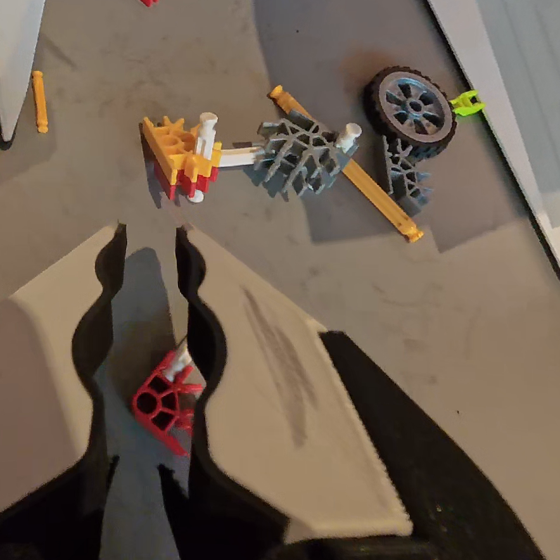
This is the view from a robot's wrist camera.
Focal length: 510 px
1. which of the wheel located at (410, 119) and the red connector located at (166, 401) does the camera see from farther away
The wheel
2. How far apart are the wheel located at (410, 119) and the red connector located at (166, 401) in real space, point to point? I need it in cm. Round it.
17 centimetres
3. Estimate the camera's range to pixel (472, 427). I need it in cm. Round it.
21 centimetres
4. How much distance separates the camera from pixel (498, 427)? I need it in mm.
219 millimetres
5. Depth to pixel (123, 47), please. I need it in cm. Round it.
20 centimetres
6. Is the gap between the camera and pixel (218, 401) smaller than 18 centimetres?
Yes
